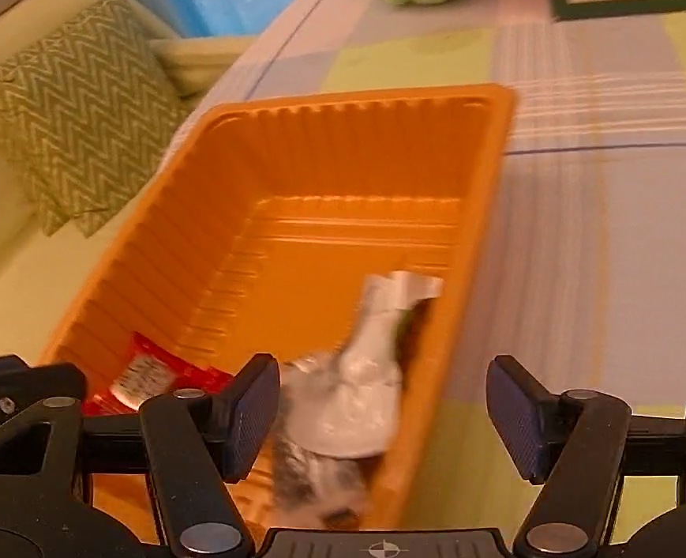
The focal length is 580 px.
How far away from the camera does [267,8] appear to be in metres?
1.214

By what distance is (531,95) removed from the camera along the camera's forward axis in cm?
39.2

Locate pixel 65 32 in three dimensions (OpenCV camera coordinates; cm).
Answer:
(-59.3, -50.0, 106.8)

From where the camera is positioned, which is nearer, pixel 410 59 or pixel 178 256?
pixel 178 256

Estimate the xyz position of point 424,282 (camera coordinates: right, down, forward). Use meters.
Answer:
(0.041, 0.002, 0.299)

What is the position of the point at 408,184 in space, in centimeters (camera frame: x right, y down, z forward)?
(4.0, -5.8, 36.1)

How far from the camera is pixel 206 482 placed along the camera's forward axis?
0.236 feet

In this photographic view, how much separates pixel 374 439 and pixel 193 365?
0.127m

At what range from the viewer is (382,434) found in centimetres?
23.5

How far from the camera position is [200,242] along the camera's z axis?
0.375 m

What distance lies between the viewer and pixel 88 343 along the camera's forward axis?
30.4 cm

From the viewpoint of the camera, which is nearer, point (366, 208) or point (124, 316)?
point (124, 316)

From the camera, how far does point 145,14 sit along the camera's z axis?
1299 millimetres

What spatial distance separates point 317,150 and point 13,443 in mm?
317

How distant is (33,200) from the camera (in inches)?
45.44

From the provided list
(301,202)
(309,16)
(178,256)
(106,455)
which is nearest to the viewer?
(106,455)

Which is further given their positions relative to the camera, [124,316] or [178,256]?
[178,256]

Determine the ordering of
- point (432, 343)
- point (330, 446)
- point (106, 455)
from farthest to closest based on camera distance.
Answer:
1. point (330, 446)
2. point (432, 343)
3. point (106, 455)

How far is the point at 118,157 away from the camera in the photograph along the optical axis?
3.729ft

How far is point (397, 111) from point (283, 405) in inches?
7.01

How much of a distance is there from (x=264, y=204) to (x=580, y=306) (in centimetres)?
22.9

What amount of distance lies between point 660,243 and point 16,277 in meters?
1.206

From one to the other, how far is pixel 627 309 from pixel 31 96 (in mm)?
1109
